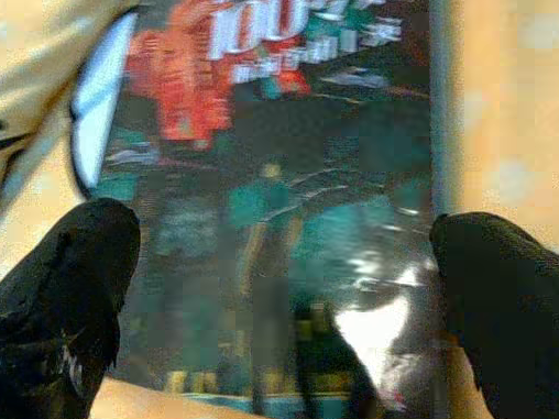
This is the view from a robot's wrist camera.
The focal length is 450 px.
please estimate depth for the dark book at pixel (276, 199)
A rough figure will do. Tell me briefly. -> The depth is 15 cm.
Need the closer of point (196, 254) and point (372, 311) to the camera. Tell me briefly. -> Point (372, 311) is closer.
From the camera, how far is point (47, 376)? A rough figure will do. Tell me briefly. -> Its depth is about 6 cm.
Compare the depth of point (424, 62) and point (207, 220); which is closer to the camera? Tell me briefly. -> Point (424, 62).
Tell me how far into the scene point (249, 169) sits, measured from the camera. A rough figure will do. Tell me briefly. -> The camera is 16 cm from point (249, 169).
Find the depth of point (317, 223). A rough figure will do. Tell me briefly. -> 14 cm, roughly.
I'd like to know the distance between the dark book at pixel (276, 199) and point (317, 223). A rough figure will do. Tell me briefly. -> approx 2 cm
